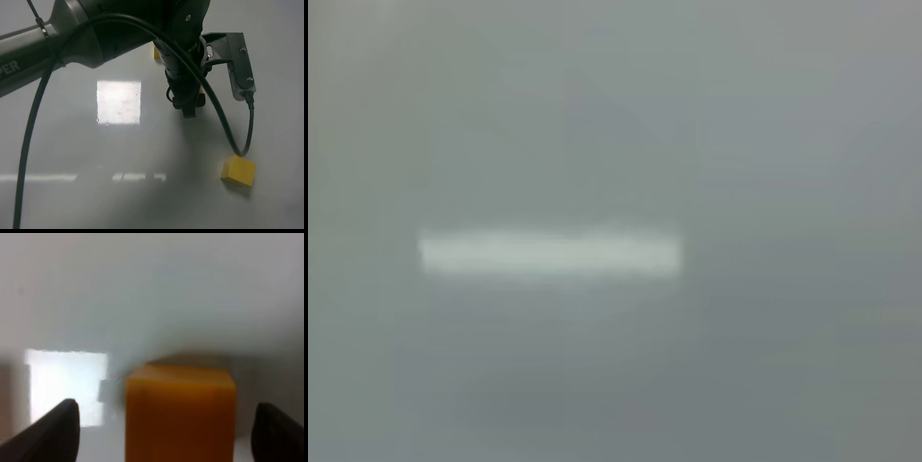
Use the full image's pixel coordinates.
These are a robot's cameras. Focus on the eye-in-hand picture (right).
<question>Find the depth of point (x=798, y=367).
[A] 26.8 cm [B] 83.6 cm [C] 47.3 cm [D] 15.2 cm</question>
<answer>[A]</answer>
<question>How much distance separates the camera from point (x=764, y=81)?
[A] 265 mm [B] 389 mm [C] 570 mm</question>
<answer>[A]</answer>
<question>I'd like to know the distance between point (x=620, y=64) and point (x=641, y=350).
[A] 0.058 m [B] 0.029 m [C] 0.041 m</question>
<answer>[A]</answer>
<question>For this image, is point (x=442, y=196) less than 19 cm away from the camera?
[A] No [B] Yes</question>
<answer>[A]</answer>
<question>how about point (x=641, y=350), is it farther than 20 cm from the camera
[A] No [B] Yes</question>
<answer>[B]</answer>
